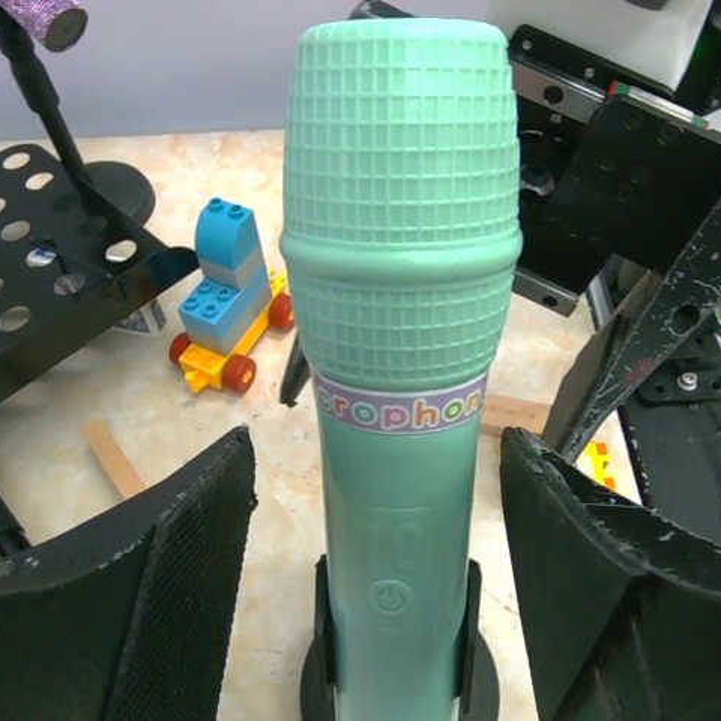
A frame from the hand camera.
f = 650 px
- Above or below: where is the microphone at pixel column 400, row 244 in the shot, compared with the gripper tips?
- Above
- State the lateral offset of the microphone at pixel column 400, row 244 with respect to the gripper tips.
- Right 0.004 m
